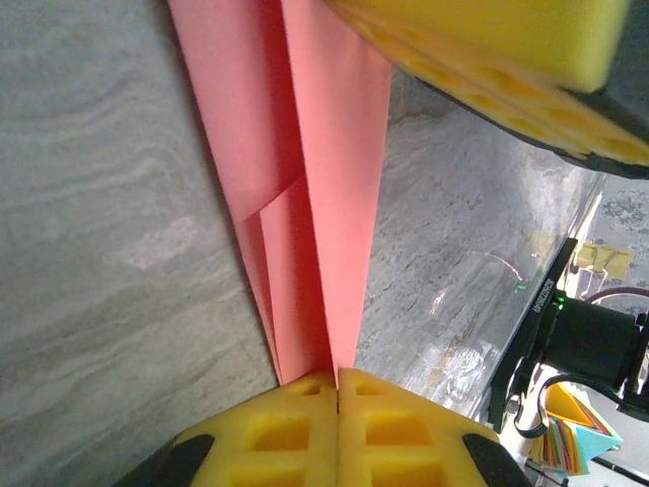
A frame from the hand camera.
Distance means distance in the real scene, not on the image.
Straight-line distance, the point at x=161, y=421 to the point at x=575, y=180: 36 centimetres.
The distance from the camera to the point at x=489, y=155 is 15 centimetres.
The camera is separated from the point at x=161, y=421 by 6 centimetres.
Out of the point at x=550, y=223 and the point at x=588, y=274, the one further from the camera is the point at x=588, y=274.
